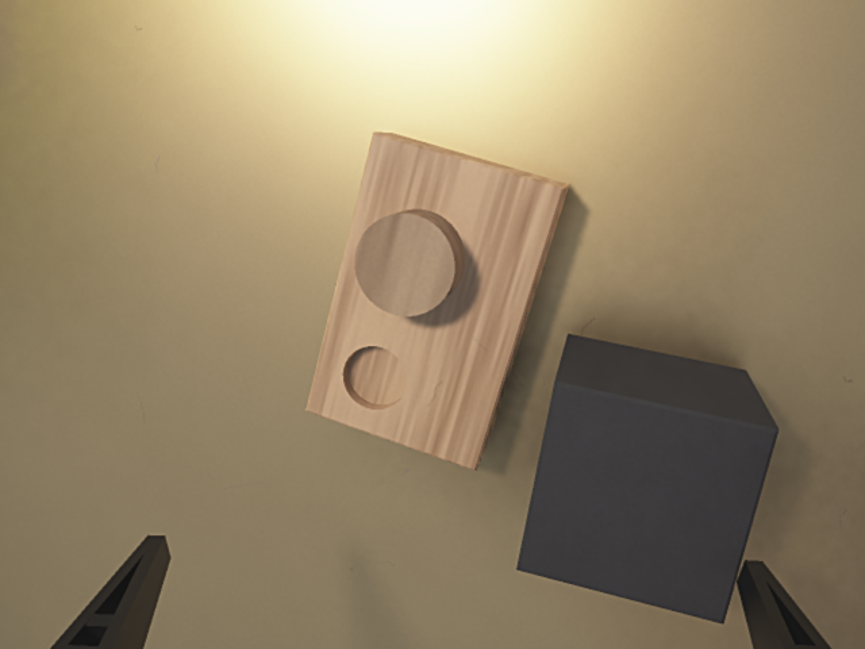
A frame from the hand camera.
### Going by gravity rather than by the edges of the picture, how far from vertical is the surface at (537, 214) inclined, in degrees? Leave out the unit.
90

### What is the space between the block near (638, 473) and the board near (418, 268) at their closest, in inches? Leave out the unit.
0.4

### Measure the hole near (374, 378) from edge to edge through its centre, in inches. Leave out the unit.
0.6

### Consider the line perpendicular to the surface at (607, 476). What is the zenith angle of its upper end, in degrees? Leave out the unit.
0

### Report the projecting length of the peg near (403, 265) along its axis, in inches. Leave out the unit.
0.4

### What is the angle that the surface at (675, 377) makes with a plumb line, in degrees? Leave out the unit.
0

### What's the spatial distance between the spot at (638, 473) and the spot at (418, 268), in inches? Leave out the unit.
2.2

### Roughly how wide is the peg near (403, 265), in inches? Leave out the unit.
0.8

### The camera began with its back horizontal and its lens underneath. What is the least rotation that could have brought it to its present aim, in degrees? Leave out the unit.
18

